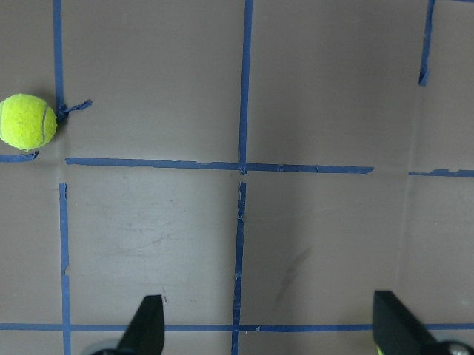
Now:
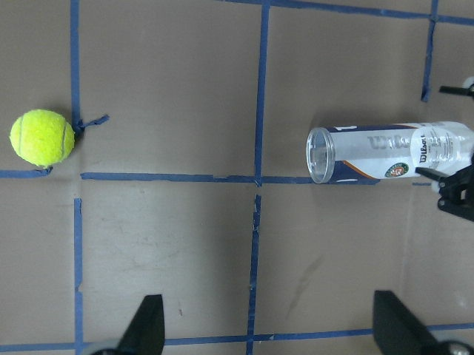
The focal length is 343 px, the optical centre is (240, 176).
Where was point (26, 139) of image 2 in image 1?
[6, 122]
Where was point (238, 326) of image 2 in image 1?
[224, 316]
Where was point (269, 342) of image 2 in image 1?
[255, 333]
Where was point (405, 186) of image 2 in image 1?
[400, 176]
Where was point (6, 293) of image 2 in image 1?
out of view
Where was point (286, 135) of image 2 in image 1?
[272, 121]
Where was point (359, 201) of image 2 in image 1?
[350, 191]
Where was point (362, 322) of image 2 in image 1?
[352, 317]
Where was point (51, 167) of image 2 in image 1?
[36, 152]
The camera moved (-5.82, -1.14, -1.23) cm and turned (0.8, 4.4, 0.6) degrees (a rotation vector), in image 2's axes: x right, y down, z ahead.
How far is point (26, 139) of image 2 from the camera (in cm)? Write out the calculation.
Same point in image 1: (6, 122)
Lens distortion: small
Corrected for the turn = (6, 122) rotated by (-0.8, -4.4, -0.6) degrees = (-35, 127)
Shift in x = -35 − 26 = -61 px
Pixels from centre = -35 − 240 = -275 px
Depth = (focal length × move right − pixels from centre × move ahead) ÷ shift = (343 × (-5.82) − (-275) × (-1.23)) ÷ (-61) = (-1996.26 − 338.25) ÷ (-61) = -2334.51 ÷ (-61) = 38.3 cm
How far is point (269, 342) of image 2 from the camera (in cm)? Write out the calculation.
Same point in image 1: (255, 333)
Lens distortion: small
Corrected for the turn = (255, 333) rotated by (-0.8, -4.4, -0.6) degrees = (230, 339)
Shift in x = 230 − 269 = -39 px
Pixels from centre = 230 − 240 = -10 px
Depth = (focal length × move right − pixels from centre × move ahead) ÷ shift = (343 × (-5.82) − (-10) × (-1.23)) ÷ (-39) = (-1996.26 − 12.3) ÷ (-39) = -2008.56 ÷ (-39) = 51.5 cm
